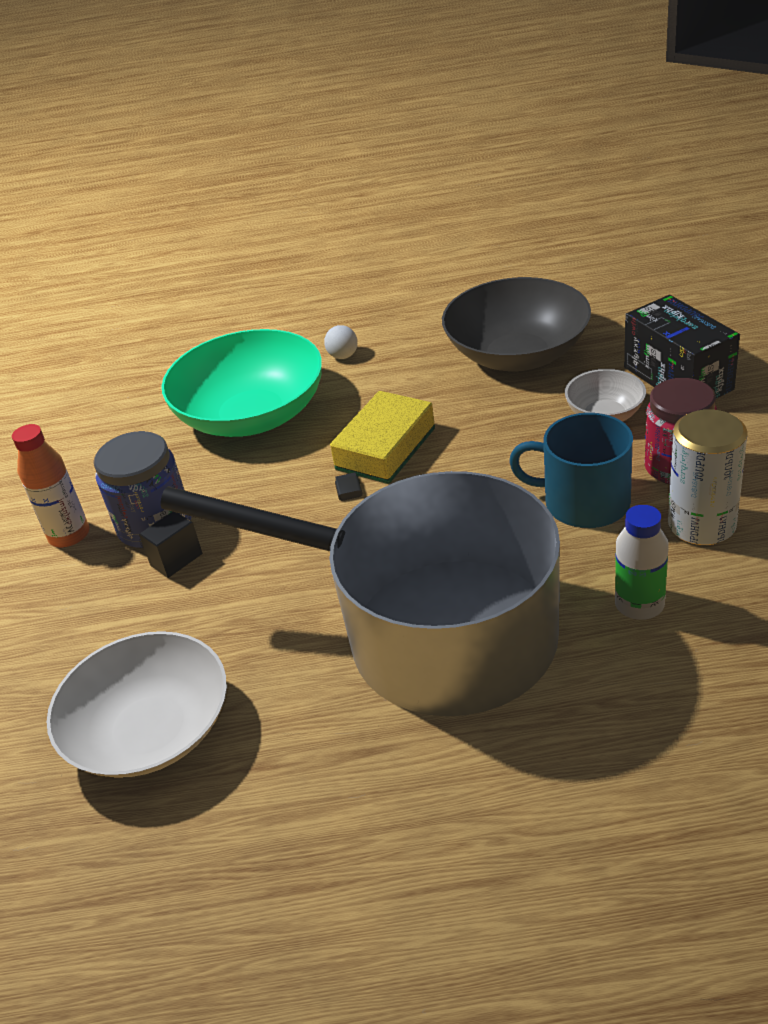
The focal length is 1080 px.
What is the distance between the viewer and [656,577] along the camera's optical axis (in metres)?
0.967

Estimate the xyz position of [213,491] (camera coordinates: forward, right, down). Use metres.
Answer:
(1.224, -0.193, -0.023)

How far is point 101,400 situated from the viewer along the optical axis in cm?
139.8

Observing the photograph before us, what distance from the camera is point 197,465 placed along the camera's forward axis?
1.265 m

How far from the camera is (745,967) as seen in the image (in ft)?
2.450

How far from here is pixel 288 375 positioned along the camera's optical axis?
1363mm

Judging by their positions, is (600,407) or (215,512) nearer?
(215,512)

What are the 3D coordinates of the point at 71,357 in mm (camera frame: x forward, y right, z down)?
(1490, -430, -213)

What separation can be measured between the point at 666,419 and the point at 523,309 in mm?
372

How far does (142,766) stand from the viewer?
0.932m

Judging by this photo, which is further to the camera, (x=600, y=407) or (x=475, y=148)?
(x=475, y=148)

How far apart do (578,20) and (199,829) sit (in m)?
1.999

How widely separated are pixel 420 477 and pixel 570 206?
0.807m

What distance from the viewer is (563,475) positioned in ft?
3.510

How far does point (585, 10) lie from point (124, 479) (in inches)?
69.65

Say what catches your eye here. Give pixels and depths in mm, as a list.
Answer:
- plug [348,486]: 1185 mm
- bottle [641,564]: 954 mm

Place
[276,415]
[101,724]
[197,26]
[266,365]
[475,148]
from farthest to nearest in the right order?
[197,26]
[475,148]
[266,365]
[276,415]
[101,724]

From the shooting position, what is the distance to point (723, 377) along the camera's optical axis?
122.3 cm
